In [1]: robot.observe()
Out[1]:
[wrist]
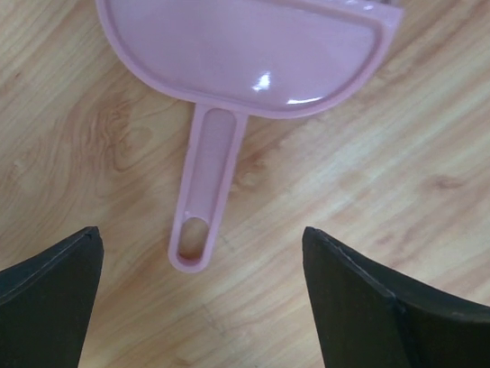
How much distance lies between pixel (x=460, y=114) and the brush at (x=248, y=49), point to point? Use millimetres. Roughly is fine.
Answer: 99 millimeters
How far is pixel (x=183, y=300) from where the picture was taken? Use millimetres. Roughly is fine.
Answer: 196 millimeters from the camera.
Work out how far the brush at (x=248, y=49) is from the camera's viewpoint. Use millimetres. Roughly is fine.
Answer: Its depth is about 161 millimeters.
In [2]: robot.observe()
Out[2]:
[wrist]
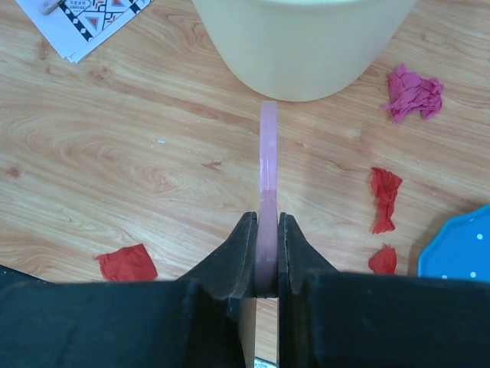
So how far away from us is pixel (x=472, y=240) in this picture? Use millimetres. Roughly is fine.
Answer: Its depth is about 363 millimeters.
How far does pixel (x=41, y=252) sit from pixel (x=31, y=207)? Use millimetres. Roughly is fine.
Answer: Somewhere around 59 millimeters.
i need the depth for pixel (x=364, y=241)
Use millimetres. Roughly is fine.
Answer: Somewhere near 387 millimeters.
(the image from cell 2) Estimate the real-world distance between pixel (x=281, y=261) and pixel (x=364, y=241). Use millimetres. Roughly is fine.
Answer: 330 millimeters
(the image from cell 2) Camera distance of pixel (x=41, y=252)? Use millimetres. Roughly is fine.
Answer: Roughly 430 millimeters from the viewpoint.
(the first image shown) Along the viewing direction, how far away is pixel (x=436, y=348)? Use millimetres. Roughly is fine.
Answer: It's roughly 65 millimeters from the lens.
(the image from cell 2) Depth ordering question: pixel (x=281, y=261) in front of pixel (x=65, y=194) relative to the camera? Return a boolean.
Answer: True
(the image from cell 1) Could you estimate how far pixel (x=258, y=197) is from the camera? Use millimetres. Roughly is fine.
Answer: The depth is 183 millimeters.
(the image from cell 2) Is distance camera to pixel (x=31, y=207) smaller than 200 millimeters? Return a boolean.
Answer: False
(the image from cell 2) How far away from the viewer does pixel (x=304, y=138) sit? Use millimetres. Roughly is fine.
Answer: I'd estimate 406 millimeters.
